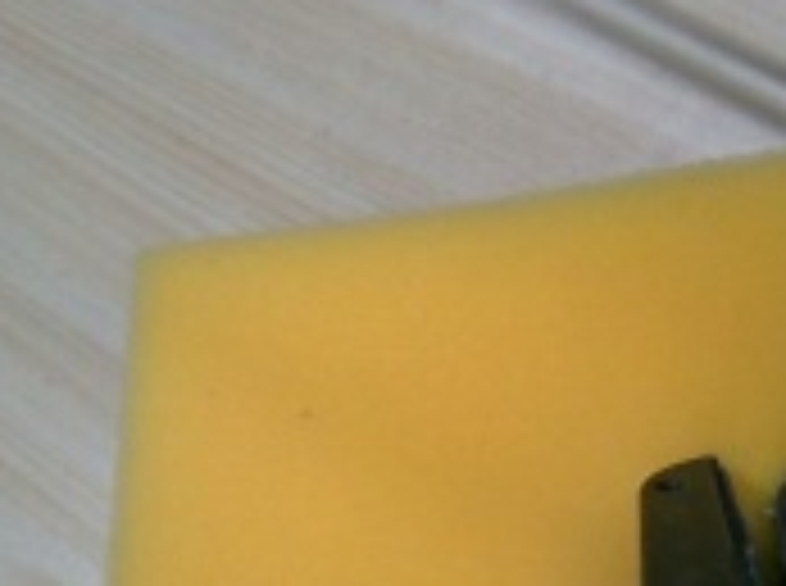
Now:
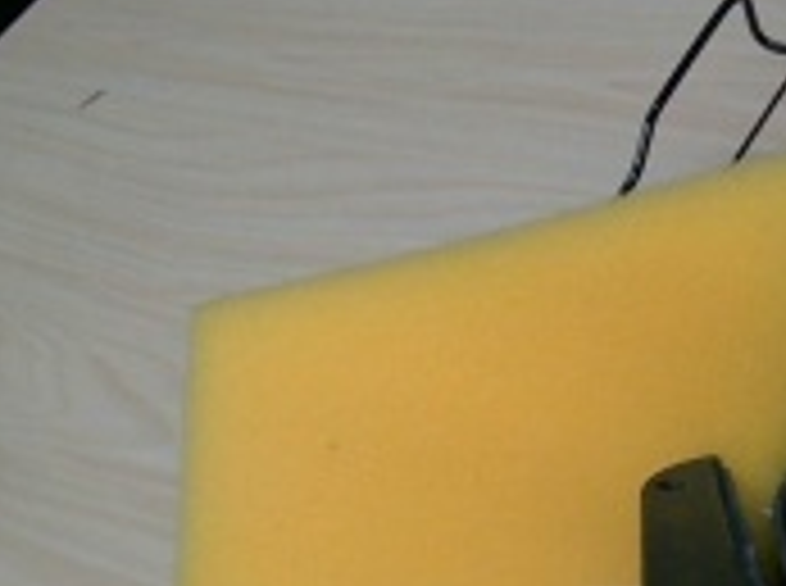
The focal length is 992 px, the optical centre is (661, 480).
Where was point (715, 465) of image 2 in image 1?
moved
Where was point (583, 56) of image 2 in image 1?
out of view
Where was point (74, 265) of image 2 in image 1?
out of view
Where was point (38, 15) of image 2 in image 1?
out of view
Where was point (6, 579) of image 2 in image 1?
out of view
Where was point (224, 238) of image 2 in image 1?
out of view
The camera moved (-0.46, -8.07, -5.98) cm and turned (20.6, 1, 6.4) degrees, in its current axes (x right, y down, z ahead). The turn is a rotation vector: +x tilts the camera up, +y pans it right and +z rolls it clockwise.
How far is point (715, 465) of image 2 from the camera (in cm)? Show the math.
Match in image 1: it moved, so can't triangulate
Depth ≈ 11.0 cm
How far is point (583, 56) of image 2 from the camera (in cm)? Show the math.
Match in image 1: out of view, so can't triangulate
Depth ≈ 39.5 cm
